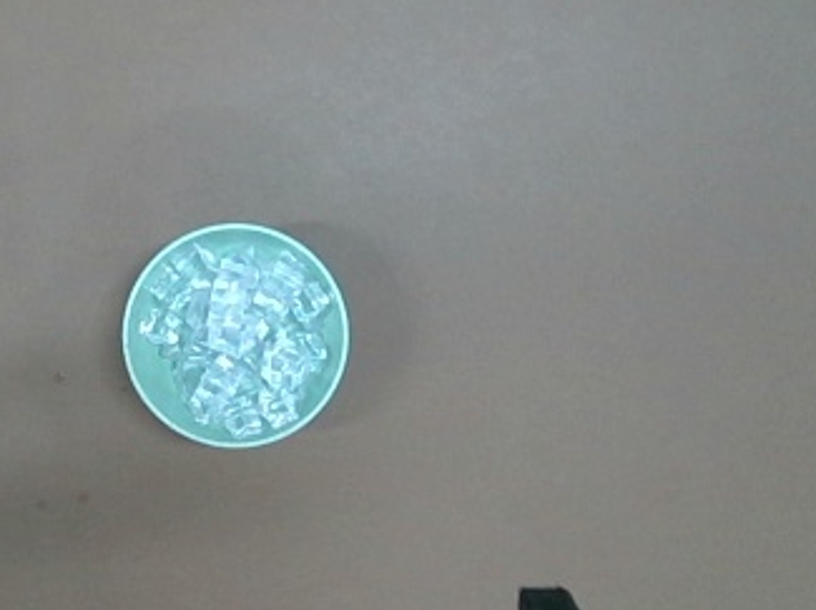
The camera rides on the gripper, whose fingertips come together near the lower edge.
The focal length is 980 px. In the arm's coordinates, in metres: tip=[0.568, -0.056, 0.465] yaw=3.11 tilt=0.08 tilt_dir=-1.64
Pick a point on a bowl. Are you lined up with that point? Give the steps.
Bowl: pixel (154, 377)
Spot straight below the gripper: (270, 328)
Error right in the picture ~ -0.072 m
Error up in the picture ~ -0.029 m
Picture right, in the arm's axes = (cos(yaw), sin(yaw)) = (cos(3.11), sin(3.11)) = (-1.000, 0.032)
Picture up, in the arm's axes = (-sin(yaw), cos(yaw)) = (-0.032, -1.000)
Move = error right * picture right + error up * picture up = -0.072 * (-1.000, 0.032) + (-0.029) * (-0.032, -1.000) = (0.073, 0.027) m
Target = tip + move = (0.568, -0.056) + (0.073, 0.027) = (0.641, -0.029) m
Length of the move = sqrt(0.073**2 + 0.027**2) = 0.078 m
Lined up (within 0.02 m)? 0.078 >= 0.02, so no
